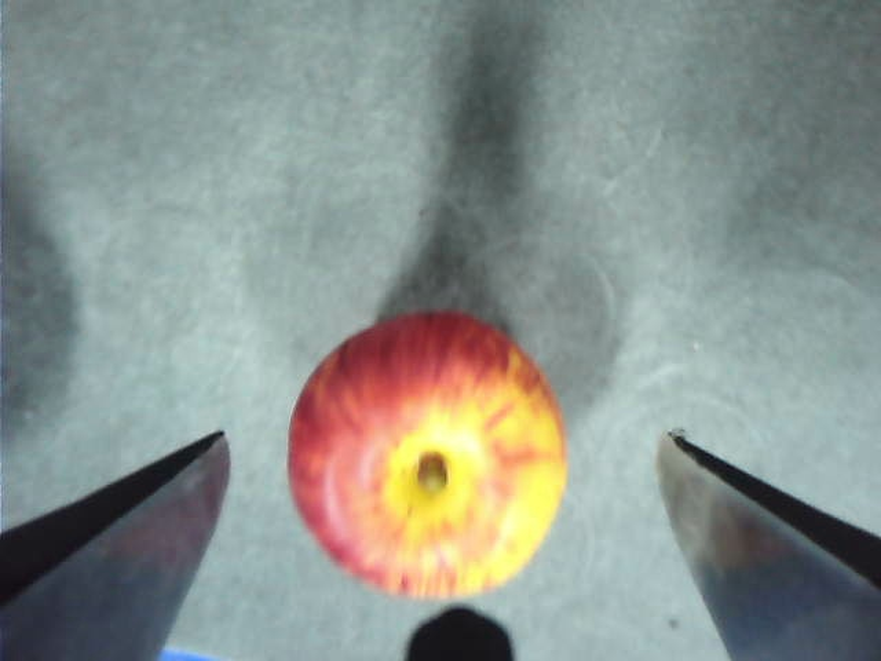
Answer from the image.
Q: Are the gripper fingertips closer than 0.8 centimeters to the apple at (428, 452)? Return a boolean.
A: false
